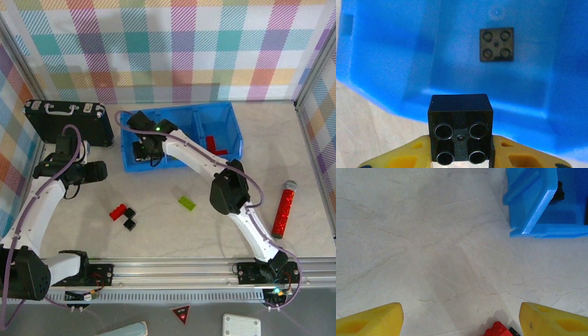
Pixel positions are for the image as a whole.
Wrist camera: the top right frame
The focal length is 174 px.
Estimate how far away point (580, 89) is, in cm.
11.1
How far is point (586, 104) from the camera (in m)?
0.10
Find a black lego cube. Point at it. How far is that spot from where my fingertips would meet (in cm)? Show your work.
Where the fingertips would meet: pixel (462, 146), depth ≈ 9.3 cm
Black lego cube: pixel (460, 127), depth ≈ 8.4 cm
Forward = object depth - fingertip depth = 8.4 - 9.3 = -0.9 cm
Right of the fingertips ≈ -0.1 cm
Down from the fingertips ≈ -1.3 cm
Straight-line distance = sqrt(forward^2 + right^2 + down^2) = sqrt((-0.9)^2 + (-0.1)^2 + (-1.3)^2) = 1.6 cm
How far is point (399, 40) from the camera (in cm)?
13.1
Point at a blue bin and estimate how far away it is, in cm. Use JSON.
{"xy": [386, 63], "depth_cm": 12.2}
